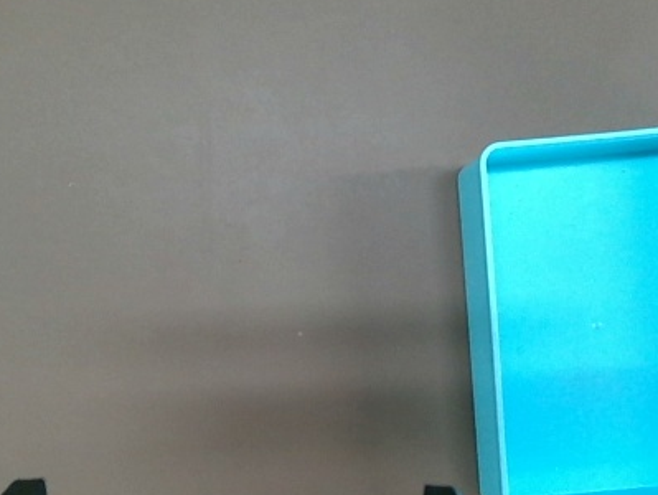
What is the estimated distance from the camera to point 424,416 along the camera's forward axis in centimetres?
57.1

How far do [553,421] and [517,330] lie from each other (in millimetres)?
89

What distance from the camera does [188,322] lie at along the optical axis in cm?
55.4

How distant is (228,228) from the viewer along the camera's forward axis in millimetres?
552

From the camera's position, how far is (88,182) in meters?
0.543

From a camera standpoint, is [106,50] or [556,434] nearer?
[106,50]

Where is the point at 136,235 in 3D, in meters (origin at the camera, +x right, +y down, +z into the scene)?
(-0.169, -0.011, 0.548)

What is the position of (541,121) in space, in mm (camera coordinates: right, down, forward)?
(181, -108, 563)

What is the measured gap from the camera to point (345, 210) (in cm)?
55.7

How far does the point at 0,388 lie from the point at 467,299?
1.384 ft

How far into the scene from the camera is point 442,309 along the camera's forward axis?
567mm

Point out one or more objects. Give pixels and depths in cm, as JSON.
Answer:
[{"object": "bin", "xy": [484, 365], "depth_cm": 51.2}]

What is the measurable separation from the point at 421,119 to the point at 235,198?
0.570ft

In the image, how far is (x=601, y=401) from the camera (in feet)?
1.899

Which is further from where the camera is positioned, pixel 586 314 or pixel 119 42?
pixel 586 314

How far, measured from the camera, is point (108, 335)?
55.0 centimetres

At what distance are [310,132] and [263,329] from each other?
17.5 cm

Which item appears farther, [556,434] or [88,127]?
[556,434]
